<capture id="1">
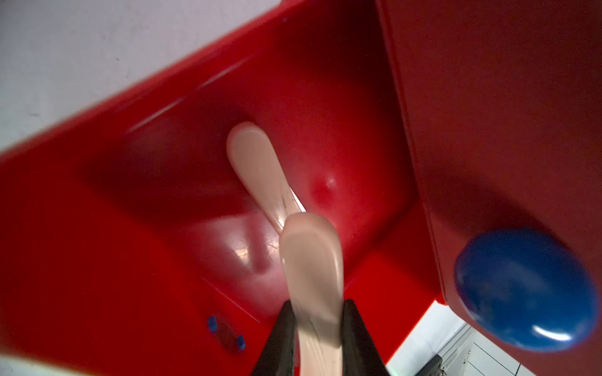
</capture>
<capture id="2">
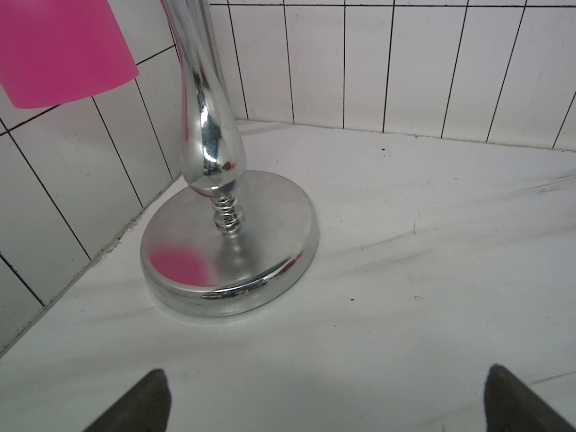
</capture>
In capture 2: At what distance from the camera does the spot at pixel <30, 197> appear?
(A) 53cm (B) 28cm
(B)
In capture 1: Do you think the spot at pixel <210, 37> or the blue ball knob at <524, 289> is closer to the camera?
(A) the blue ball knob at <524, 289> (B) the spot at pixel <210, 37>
(A)
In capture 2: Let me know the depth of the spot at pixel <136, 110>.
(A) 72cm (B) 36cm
(B)
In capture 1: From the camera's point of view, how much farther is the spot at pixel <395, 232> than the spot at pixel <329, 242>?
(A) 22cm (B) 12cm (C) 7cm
(B)
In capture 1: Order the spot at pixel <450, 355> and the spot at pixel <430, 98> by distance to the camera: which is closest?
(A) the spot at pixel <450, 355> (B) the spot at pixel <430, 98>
(B)
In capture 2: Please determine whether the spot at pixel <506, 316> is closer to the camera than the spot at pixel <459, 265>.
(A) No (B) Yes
(B)
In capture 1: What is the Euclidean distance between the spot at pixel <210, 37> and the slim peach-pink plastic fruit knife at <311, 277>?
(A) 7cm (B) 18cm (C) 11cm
(C)
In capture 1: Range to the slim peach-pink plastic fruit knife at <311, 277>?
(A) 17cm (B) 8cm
(B)
